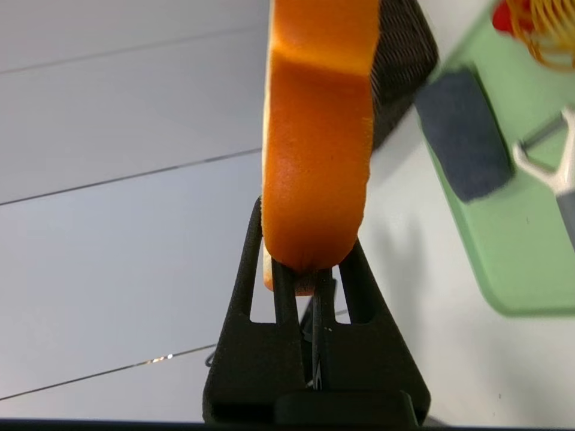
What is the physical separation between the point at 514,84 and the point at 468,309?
0.27 meters

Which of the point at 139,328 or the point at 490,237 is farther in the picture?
the point at 139,328

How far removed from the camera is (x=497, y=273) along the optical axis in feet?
1.40

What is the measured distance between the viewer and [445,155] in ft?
1.27

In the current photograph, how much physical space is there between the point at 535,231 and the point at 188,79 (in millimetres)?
584

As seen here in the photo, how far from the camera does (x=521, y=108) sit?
34.7cm

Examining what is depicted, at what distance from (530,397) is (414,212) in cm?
25.9

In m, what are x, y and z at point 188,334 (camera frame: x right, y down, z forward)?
(-0.211, 0.252, 0.805)

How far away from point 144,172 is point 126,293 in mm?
261

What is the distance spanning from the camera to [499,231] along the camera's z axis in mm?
408

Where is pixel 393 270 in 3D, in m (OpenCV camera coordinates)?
(0.183, 0.097, 0.694)

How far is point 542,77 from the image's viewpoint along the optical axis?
0.32 m

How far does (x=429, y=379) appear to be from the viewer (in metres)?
0.65

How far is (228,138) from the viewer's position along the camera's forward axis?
2.662 ft

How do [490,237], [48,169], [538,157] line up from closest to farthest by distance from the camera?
[538,157] < [490,237] < [48,169]

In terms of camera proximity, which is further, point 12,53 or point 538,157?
point 12,53

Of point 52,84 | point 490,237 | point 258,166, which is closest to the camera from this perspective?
point 490,237

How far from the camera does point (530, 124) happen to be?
341mm

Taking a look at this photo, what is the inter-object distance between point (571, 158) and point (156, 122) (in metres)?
0.66

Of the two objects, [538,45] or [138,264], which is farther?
[138,264]

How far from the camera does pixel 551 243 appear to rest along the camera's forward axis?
34.8 cm

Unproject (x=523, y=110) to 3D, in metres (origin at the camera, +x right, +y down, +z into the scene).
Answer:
(0.200, -0.090, 0.344)

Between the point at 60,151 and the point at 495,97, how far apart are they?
73.2 centimetres
